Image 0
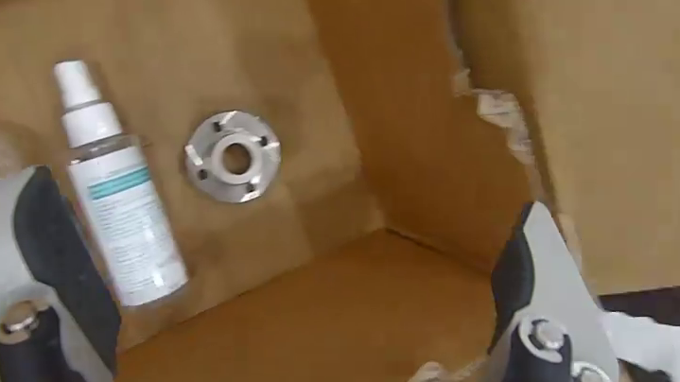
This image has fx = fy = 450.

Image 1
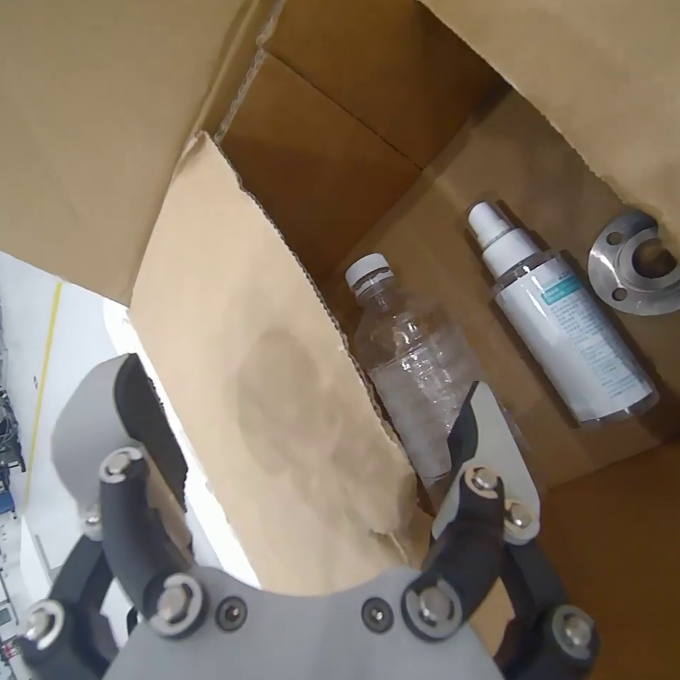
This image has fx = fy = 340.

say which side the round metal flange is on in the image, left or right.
right
